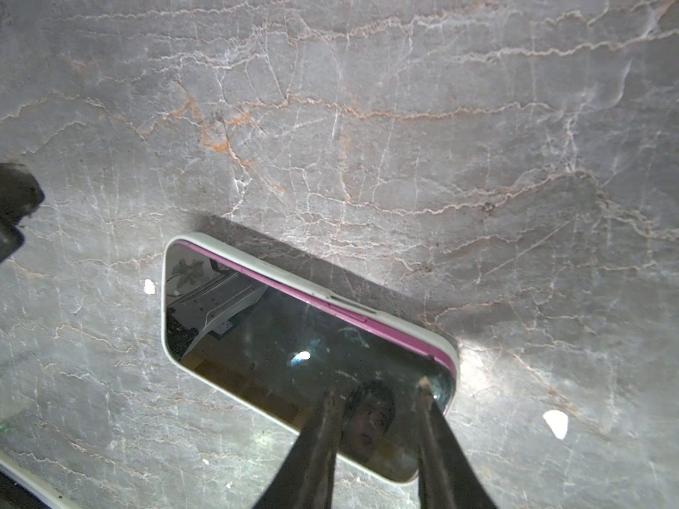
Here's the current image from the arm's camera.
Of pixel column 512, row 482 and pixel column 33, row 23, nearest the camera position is pixel column 512, row 482.
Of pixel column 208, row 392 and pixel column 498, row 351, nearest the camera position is pixel column 498, row 351.
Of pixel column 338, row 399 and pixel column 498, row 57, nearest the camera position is pixel column 498, row 57.
